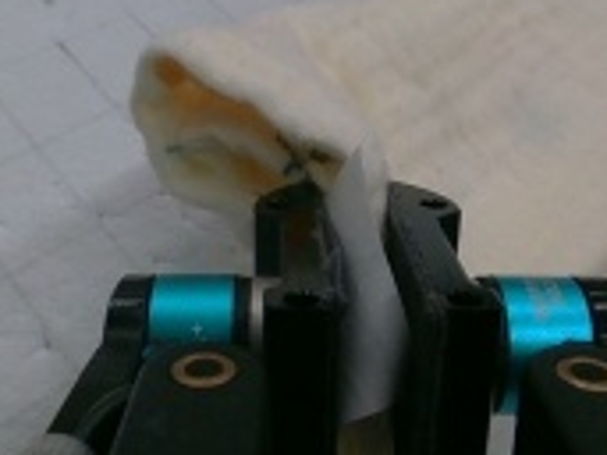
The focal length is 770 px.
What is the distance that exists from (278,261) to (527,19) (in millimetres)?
126

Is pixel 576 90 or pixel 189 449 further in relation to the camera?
pixel 576 90

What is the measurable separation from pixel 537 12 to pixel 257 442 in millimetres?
163

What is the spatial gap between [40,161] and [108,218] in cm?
2.0

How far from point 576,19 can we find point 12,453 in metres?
0.164

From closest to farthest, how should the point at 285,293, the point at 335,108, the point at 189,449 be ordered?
the point at 189,449, the point at 285,293, the point at 335,108

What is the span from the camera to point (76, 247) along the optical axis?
142 mm

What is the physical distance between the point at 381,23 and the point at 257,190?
7.6 centimetres

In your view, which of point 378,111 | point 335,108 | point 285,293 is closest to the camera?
point 285,293

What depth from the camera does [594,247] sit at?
0.487ft

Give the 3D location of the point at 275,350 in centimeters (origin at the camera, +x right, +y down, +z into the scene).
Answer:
(-0.3, 1.2, 7.8)

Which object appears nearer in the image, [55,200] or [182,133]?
[182,133]

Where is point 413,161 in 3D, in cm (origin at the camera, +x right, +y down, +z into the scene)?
(2.2, -1.3, 15.8)

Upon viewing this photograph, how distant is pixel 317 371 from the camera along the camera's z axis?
7.9cm

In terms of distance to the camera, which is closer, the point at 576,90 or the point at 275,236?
the point at 275,236

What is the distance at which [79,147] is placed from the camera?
0.156m

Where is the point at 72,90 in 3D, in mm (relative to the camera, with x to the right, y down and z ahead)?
(-50, -30, 165)

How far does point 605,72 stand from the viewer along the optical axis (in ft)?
0.608

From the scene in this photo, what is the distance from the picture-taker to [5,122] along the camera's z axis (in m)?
0.156

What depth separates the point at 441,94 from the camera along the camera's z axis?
0.170 metres

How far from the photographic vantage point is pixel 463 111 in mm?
169

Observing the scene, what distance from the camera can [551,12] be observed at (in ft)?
0.642

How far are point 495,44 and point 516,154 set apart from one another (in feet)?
0.109
